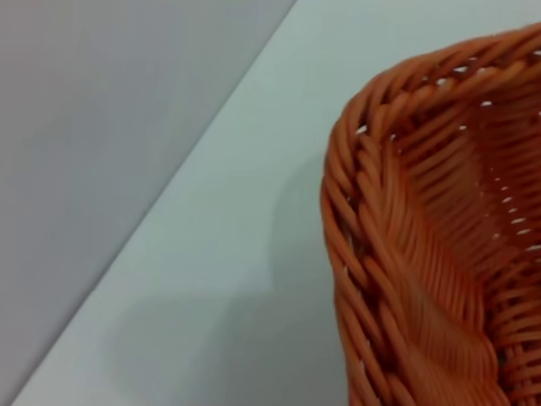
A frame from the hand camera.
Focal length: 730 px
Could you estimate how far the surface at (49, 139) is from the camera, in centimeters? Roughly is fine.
About 24 cm from the camera.

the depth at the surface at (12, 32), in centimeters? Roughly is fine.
It's roughly 20 cm from the lens.

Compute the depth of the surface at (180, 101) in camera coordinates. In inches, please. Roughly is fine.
12 in from the camera.

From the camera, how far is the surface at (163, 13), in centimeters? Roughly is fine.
I'd estimate 26 cm.

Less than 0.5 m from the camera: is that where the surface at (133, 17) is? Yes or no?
yes

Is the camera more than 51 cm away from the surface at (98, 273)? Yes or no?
no

